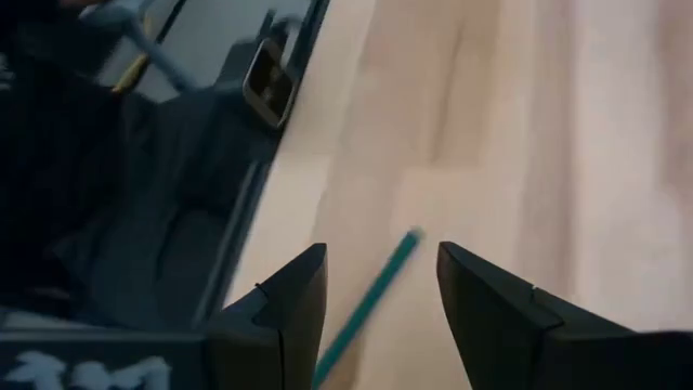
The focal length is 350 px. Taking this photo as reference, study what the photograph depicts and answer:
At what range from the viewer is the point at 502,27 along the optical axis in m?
0.227

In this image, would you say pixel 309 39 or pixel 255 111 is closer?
pixel 255 111

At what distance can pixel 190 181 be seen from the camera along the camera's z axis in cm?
54.1

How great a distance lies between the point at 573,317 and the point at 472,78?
0.624 ft

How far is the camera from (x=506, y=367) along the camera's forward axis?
0.068 m

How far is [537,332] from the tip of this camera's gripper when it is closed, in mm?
55

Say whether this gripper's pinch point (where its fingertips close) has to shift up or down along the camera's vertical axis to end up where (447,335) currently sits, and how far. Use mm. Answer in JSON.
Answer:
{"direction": "down", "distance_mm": 48}

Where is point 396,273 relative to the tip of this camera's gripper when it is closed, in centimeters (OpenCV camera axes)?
(1.6, 2.2, 7.8)

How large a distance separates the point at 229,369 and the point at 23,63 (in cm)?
71.9

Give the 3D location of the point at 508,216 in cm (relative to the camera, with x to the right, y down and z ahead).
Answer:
(8.3, 1.0, 18.0)

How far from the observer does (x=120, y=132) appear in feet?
1.926

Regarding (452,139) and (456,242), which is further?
(452,139)

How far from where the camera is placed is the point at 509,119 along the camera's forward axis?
0.201 meters

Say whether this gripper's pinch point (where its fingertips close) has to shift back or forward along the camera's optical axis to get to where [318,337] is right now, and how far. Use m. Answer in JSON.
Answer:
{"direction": "back", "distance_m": 0.019}

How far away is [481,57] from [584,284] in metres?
0.147

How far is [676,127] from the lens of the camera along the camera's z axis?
17.0cm

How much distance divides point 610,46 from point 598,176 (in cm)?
8.4

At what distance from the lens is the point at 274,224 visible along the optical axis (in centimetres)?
22.5

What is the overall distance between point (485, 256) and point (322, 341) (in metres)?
0.096

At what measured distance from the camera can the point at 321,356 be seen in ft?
0.601

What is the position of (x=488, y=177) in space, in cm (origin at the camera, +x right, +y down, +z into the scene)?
(7.7, -1.1, 19.1)

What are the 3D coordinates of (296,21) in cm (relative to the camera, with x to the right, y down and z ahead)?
(-4.3, -14.7, 29.1)

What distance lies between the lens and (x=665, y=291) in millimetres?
147

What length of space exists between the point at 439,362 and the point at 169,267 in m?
0.447

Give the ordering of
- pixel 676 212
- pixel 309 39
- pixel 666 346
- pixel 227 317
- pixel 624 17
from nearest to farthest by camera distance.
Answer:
pixel 666 346, pixel 227 317, pixel 676 212, pixel 624 17, pixel 309 39

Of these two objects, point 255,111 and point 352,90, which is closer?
point 255,111

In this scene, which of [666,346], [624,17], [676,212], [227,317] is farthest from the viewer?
[624,17]
